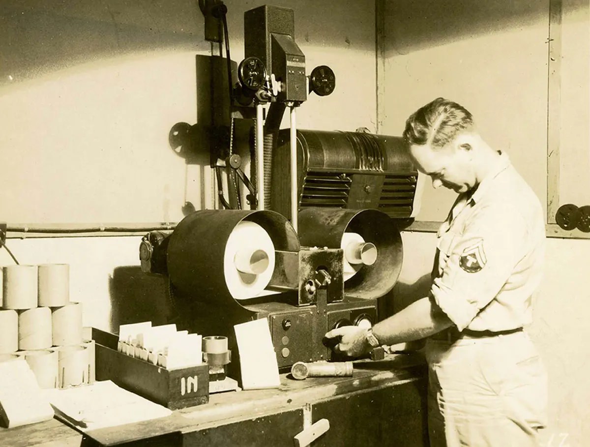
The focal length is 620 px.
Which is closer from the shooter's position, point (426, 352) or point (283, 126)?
point (426, 352)

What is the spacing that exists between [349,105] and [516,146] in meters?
1.06

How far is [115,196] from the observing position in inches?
111

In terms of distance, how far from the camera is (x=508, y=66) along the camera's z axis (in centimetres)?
298

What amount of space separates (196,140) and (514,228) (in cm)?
164

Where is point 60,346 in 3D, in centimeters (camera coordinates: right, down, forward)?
(-85, 45, 226)

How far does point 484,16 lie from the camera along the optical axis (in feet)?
10.2

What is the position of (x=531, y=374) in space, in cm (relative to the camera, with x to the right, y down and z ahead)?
(81, 52, 213)

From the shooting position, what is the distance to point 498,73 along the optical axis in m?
3.02

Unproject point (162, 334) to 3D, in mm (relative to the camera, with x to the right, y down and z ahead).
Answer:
(-455, 382, 2133)

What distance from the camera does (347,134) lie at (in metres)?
3.09

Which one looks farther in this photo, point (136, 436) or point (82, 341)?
point (82, 341)

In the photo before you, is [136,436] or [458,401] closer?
[136,436]

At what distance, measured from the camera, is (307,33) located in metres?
3.47

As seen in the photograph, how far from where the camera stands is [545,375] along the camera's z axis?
7.20 ft

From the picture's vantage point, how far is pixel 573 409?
268cm

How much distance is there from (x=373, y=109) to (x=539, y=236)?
5.88ft

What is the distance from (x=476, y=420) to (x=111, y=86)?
2054 mm

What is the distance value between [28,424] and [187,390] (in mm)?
479

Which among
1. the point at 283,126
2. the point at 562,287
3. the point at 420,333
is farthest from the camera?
the point at 283,126

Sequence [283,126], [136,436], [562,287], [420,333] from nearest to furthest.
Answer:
[136,436], [420,333], [562,287], [283,126]

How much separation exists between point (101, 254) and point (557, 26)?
227 cm

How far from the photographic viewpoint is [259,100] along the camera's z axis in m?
2.58
